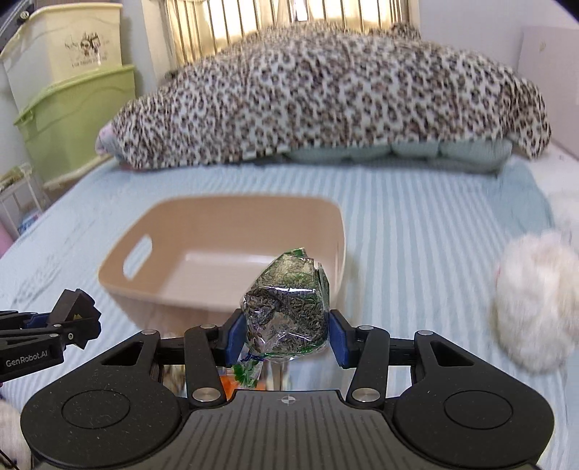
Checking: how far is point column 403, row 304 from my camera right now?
337 millimetres.

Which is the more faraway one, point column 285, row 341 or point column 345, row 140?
Point column 345, row 140.

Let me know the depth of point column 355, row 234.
468 millimetres.

